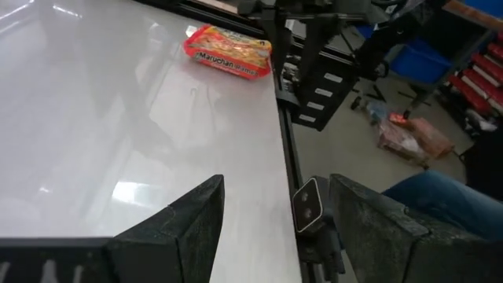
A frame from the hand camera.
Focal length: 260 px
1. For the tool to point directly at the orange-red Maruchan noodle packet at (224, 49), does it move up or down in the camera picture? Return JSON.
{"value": "up"}
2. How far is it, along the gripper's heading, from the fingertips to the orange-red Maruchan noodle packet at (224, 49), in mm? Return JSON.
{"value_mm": 318}
